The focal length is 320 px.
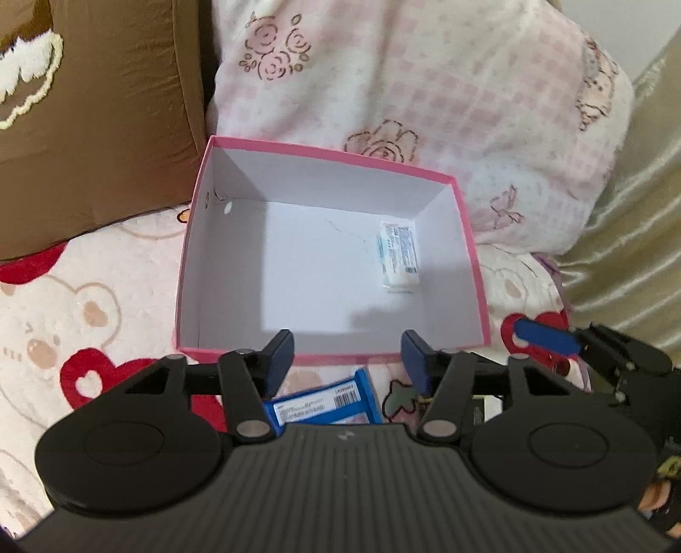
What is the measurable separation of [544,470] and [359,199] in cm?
39.0

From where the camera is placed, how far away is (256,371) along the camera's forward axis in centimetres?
9.7

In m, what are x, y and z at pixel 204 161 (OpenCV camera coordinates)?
(-0.134, -0.099, 0.277)

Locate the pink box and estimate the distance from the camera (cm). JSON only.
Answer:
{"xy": [470, 272], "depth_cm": 33.8}

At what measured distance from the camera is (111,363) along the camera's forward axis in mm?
269

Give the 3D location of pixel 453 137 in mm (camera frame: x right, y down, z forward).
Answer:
(138, -159, 363)

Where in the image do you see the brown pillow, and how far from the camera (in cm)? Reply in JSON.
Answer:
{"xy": [106, 127], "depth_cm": 23.4}

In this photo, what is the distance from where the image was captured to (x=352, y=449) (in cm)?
5.6

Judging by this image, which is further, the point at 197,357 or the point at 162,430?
the point at 197,357

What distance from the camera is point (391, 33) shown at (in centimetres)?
25.2

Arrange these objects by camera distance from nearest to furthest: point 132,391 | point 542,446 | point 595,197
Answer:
point 542,446 → point 132,391 → point 595,197

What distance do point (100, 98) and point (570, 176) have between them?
0.62m

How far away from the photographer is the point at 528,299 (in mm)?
481

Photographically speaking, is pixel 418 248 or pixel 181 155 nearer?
pixel 181 155

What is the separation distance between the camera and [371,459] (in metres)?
0.05

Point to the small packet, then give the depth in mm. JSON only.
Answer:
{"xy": [398, 255], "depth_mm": 430}

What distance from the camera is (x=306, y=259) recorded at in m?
0.39

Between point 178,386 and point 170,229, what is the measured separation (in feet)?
1.07

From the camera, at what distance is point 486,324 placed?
306 millimetres

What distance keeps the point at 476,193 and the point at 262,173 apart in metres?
0.28
